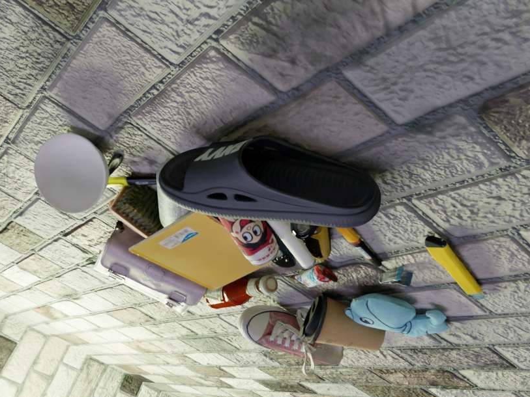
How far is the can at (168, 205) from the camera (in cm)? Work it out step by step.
Opposite edges: (156, 182), (189, 211)
Actual size parallel to the image plane ≈ 6.6 cm
Apparent size = √((189 − 156)² + (211 − 182)²) = 44 px
Focal length ≈ 600 px
Depth = focal length × actual size ÷ apparent size = 600 × 6.6 ÷ 44 = 90.0 cm
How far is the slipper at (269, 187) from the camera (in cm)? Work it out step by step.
Opposite edges: (156, 175), (381, 196)
Actual size parallel to the image plane ≈ 26.4 cm
Apparent size = √((381 − 156)² + (196 − 175)²) = 226 px
Depth = focal length × actual size ÷ apparent size = 600 × 26.4 ÷ 226 = 70.1 cm
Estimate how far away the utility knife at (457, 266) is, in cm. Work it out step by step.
Opposite edges: (428, 234), (479, 299)
Actual size parallel to the image plane ≈ 11.3 cm
Apparent size = √((479 − 428)² + (299 − 234)²) = 83 px
Depth = focal length × actual size ÷ apparent size = 600 × 11.3 ÷ 83 = 81.7 cm
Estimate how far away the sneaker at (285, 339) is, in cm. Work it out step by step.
Opposite edges: (245, 309), (337, 365)
Actual size parallel to the image plane ≈ 21.7 cm
Apparent size = √((337 − 245)² + (365 − 309)²) = 108 px
Depth = focal length × actual size ÷ apparent size = 600 × 21.7 ÷ 108 = 120.6 cm
